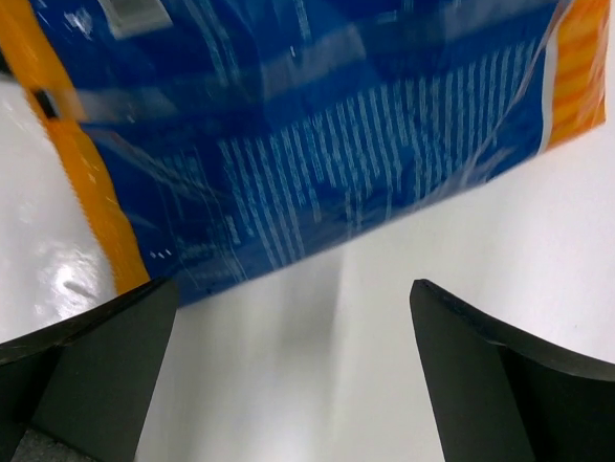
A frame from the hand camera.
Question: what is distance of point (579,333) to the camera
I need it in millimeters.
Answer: 255 millimeters.

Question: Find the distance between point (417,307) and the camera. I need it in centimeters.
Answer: 14.0 centimeters.

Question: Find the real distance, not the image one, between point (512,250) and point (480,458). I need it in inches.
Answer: 6.6 inches.

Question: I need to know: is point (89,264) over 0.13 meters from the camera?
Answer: Yep.

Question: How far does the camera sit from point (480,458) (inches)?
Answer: 3.5 inches.

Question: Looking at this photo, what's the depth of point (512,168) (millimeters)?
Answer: 211 millimeters.

